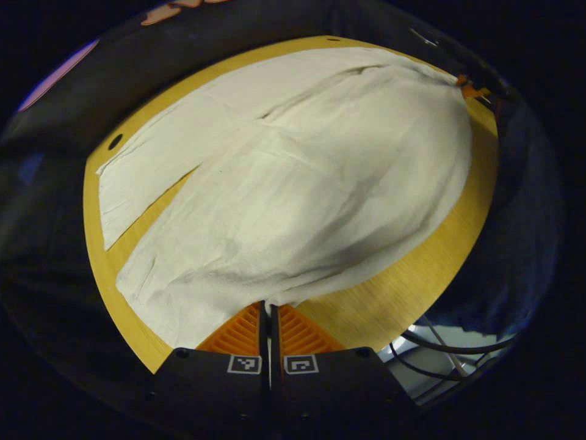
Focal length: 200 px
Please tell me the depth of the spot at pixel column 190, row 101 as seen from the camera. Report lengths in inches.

It's roughly 10.1 in from the lens.

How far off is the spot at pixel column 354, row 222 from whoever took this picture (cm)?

Roughly 16.2 cm.

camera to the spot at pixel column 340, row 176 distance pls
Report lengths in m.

It's 0.179 m away.

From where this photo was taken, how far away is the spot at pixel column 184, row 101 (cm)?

I'd say 26.0 cm.

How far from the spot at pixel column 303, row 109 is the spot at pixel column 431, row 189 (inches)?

It comes to 7.3 in.

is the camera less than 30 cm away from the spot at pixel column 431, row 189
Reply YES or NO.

YES.

